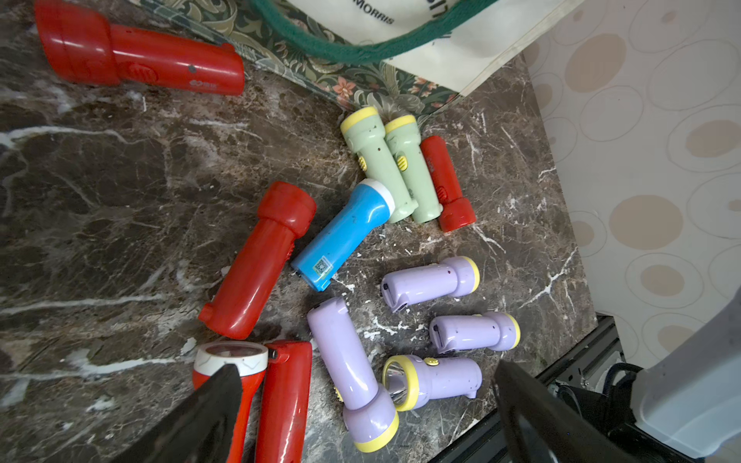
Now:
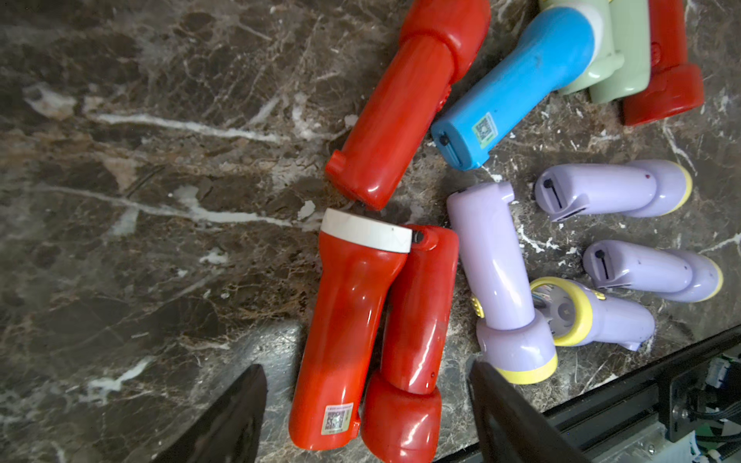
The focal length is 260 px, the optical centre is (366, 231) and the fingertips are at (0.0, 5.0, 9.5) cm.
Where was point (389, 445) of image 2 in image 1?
out of view
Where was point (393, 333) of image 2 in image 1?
[261, 435]
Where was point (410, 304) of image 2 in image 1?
[271, 408]
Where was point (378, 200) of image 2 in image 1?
[239, 334]
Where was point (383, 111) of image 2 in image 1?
[239, 274]
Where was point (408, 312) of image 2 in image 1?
[270, 415]
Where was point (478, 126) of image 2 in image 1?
[317, 265]
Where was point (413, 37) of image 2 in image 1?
[261, 219]
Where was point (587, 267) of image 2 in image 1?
[432, 339]
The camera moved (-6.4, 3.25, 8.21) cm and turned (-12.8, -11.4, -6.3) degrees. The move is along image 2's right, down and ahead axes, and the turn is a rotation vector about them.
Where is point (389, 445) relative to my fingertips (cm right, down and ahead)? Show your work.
Same point in image 1: out of view, so can't triangulate
Estimated depth ~ 14.3 cm
Right of the camera ~ 1.3 cm
Down from the camera ~ 11.0 cm
From the fingertips = (right, down, depth) - fingertips = (1.3, 11.0, 14.3) - (0.0, 5.0, 9.5) = (1.3, 6.0, 4.8) cm
Is that point where the fingertips would close? no
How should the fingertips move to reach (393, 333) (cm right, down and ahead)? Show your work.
Same point in image 1: (261, 435)
Lens distortion: small
Without the rotation = (261, 435) rotated by (12.8, 11.4, 6.3) degrees = (312, 338)
Parallax in x = 312 - 393 = -81 px
Pixels from centre = 312 - 366 = -54 px
Depth = (focal length * move right - pixels from centre * move ahead) / parallax = (260 * (-6.4) - (-54) * 8.21) / (-81) = (-1664 - (-443.34)) / (-81) = -1220.66 / (-81) = 15.1 cm
Right of the camera ~ 1.6 cm
Down from the camera ~ 5.5 cm
From the fingertips = (right, down, depth) - fingertips = (1.6, 5.5, 15.1) - (0.0, 5.0, 9.5) = (1.6, 0.5, 5.6) cm
Is that point where the fingertips would close? no
